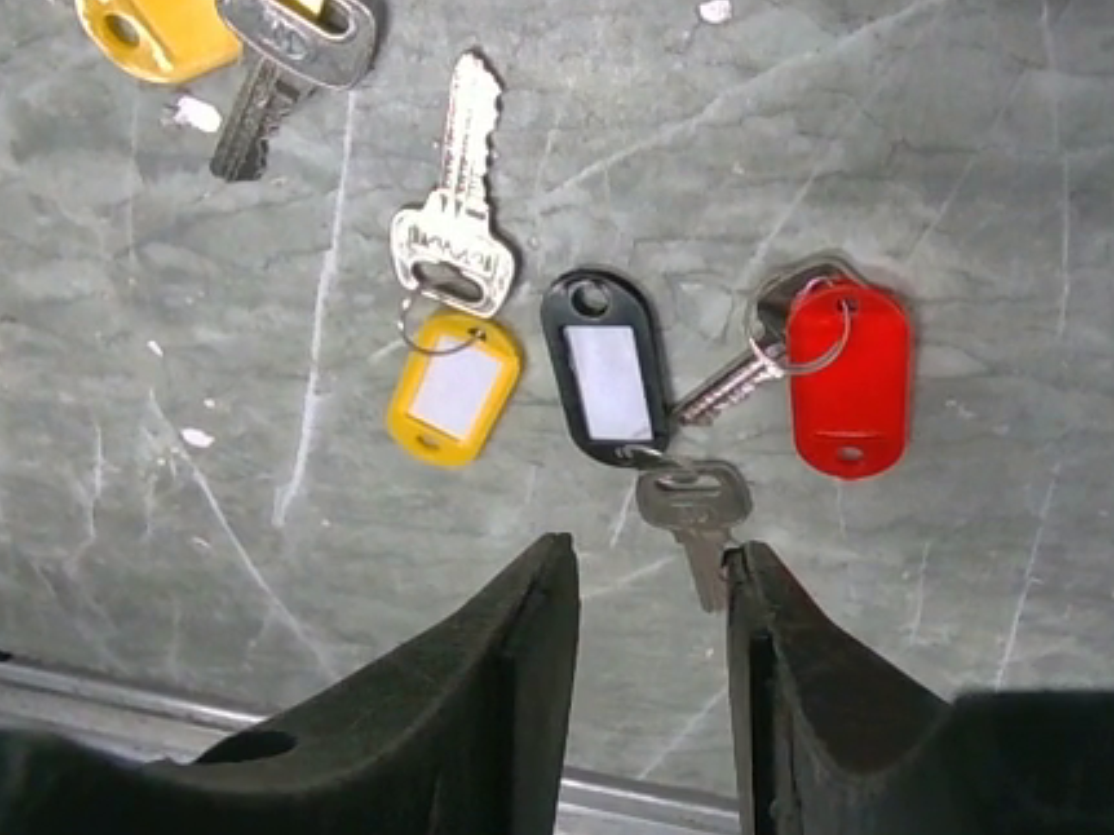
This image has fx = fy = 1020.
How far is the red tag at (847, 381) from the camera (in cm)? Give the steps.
Actual size: about 2.3 cm
Opposite edges: (789, 381), (911, 381)
Apparent size = 911 - 789 = 122 px
Distance from the camera = focal length * actual size / apparent size = 1020 * 2.3 / 122 = 19.2 cm
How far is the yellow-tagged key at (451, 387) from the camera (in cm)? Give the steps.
Actual size: about 2.2 cm
Opposite edges: (406, 365), (500, 413)
Apparent size = sqrt((500 - 406)^2 + (413 - 365)^2) = 106 px
Distance from the camera = focal length * actual size / apparent size = 1020 * 2.2 / 106 = 21.2 cm
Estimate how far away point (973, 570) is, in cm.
22.9
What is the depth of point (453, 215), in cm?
18.6
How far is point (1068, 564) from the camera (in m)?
0.22
